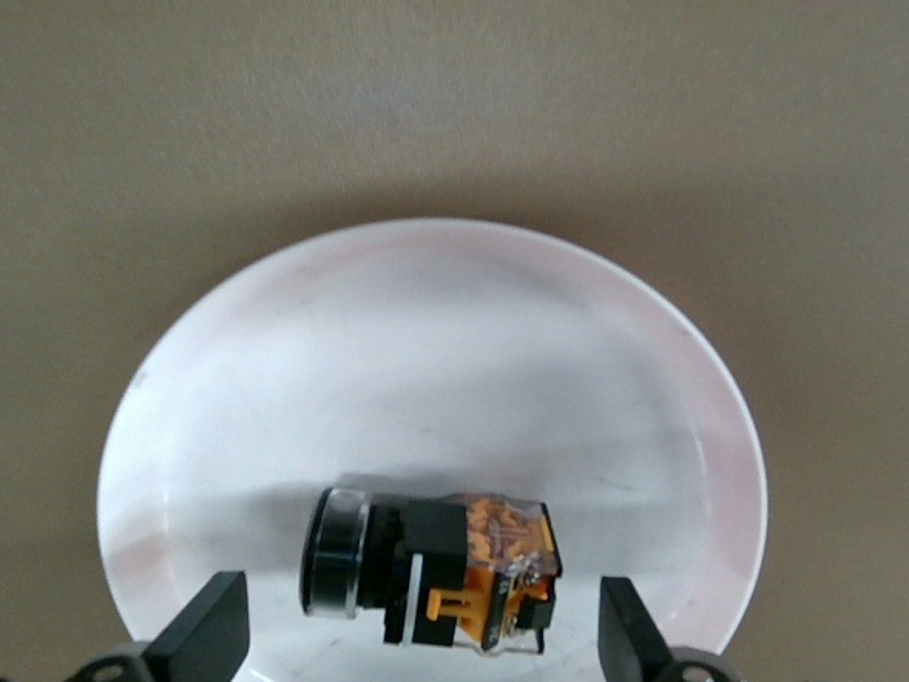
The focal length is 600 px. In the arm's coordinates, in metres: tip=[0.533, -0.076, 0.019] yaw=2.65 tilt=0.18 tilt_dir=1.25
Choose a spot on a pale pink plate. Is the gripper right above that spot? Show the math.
Pale pink plate: pixel (434, 357)
Going straight down, the gripper lands at: (429, 590)
Gap right in the picture: about 0.004 m
Gap up in the picture: about 0.061 m
Picture right, in the arm's axes = (cos(yaw), sin(yaw)) = (cos(2.65), sin(2.65)) = (-0.882, 0.472)
Picture up, in the arm's axes = (-sin(yaw), cos(yaw)) = (-0.472, -0.882)
Move = gap right * picture right + gap up * picture up = 0.004 * (-0.882, 0.472) + 0.061 * (-0.472, -0.882) = (-0.032, -0.052) m
New position = tip + move = (0.533, -0.076) + (-0.032, -0.052) = (0.501, -0.128) m
Length of the move = sqrt((-0.032)^2 + (-0.052)^2) = 0.061 m
Lined up (within 0.02 m)? 0.061 >= 0.02, so no
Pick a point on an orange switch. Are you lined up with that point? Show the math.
Orange switch: pixel (434, 571)
Going straight down, the gripper lands at: (429, 590)
Gap right in the picture: about 0.002 m
Gap up in the picture: about 0.013 m
Picture right, in the arm's axes = (cos(yaw), sin(yaw)) = (cos(2.65), sin(2.65)) = (-0.882, 0.472)
Picture up, in the arm's axes = (-sin(yaw), cos(yaw)) = (-0.472, -0.882)
Move = gap right * picture right + gap up * picture up = 0.002 * (-0.882, 0.472) + 0.013 * (-0.472, -0.882) = (-0.008, -0.011) m
New position = tip + move = (0.533, -0.076) + (-0.008, -0.011) = (0.525, -0.087) m
Length of the move = sqrt((-0.008)^2 + (-0.011)^2) = 0.014 m
Lined up (within 0.02 m)? 0.014 < 0.02, so yes
